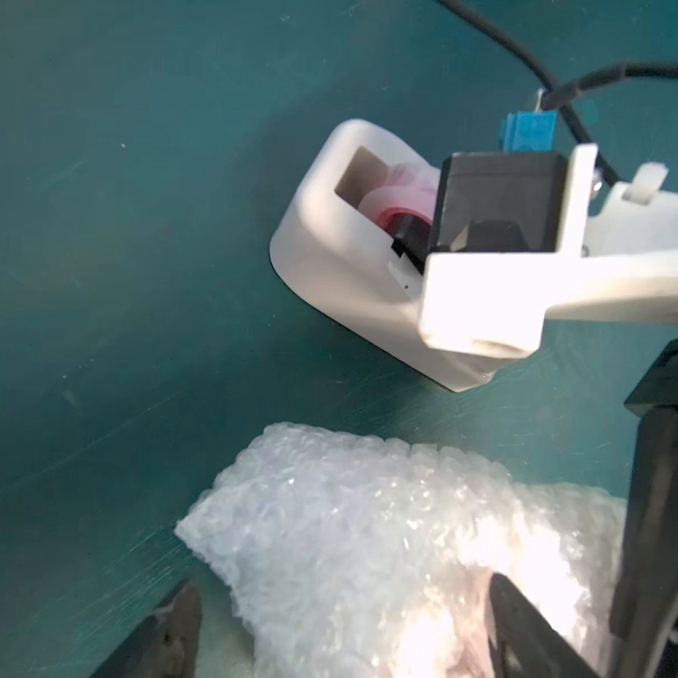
> State the lateral offset of the dispenser seen at 336,253 with respect to the gripper tips. Don't use digits.
left by four millimetres
> From this vantage point, how far off is the dispenser seen at 336,253? Don't use digits.
one hundred thirty-seven millimetres
> What's the vertical misalignment between the gripper heading and the dispenser seen at 336,253, seen in the wrist cam? Don't use digits.
up by fifty-five millimetres
